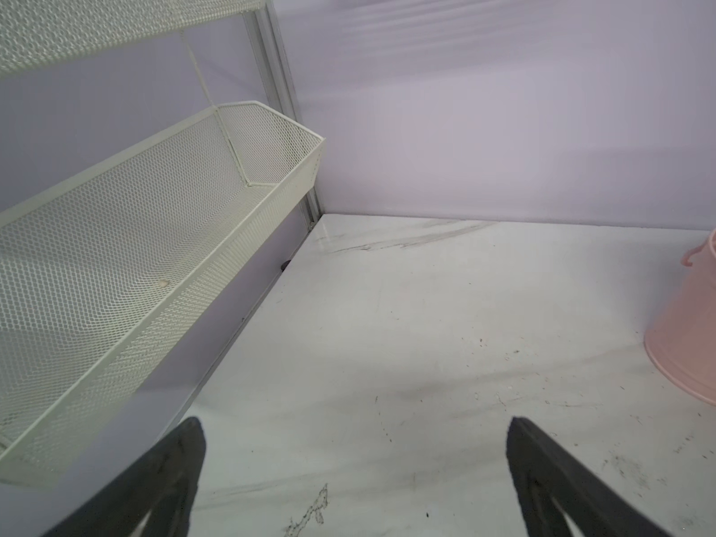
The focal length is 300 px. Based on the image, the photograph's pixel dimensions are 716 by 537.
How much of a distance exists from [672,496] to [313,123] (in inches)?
22.66

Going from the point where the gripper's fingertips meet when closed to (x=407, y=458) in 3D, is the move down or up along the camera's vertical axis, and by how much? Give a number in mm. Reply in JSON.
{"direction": "down", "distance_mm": 105}

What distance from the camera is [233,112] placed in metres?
0.352

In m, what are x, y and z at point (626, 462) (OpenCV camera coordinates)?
(0.209, 0.141, 0.237)

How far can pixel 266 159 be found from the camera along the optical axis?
1.237 ft

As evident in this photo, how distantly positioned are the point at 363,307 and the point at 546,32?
0.373 meters

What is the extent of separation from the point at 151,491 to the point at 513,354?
324 millimetres

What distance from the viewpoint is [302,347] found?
0.370 meters

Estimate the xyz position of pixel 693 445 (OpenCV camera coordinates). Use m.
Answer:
(0.262, 0.128, 0.238)

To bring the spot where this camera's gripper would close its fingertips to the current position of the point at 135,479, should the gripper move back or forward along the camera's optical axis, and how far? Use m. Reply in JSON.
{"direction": "back", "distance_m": 0.024}

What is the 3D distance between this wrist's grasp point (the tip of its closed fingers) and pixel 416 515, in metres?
0.197

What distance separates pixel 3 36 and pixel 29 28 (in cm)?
1.1

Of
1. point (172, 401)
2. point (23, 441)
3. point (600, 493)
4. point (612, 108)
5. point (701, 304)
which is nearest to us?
point (600, 493)

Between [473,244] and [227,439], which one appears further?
[473,244]

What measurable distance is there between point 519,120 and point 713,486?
1.271 feet

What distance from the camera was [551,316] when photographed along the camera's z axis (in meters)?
0.340

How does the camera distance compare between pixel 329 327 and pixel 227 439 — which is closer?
pixel 227 439

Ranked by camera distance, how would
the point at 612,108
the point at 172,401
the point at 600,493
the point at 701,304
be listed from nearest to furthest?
the point at 600,493
the point at 701,304
the point at 172,401
the point at 612,108

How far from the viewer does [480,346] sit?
12.94 inches

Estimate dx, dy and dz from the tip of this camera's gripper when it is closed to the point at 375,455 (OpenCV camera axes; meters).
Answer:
(0.016, 0.106, 0.177)

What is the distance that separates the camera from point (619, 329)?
316 millimetres

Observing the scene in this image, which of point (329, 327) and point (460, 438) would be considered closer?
point (460, 438)

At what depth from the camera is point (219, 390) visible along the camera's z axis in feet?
1.140

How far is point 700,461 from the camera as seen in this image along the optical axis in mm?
230

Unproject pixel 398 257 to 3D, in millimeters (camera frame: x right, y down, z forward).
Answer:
(61, -16, 458)

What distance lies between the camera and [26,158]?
22.2 centimetres

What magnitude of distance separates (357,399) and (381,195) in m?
0.357
